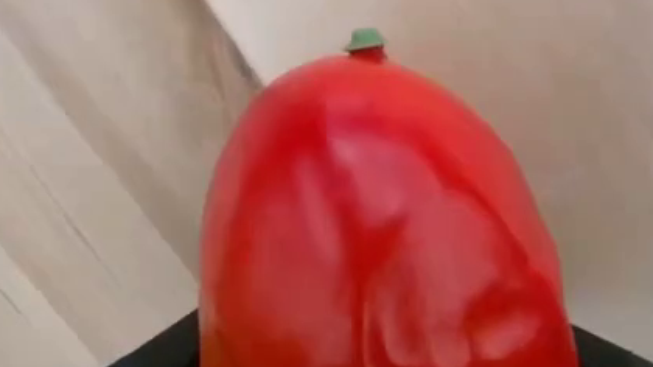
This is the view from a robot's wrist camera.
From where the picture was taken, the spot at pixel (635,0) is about 9.3 cm away.
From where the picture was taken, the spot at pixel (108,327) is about 14.2 cm away.
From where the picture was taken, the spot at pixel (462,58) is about 10.2 cm away.
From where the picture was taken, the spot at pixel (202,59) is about 11.4 cm away.
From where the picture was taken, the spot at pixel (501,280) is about 6.1 cm away.
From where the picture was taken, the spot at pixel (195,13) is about 11.2 cm away.
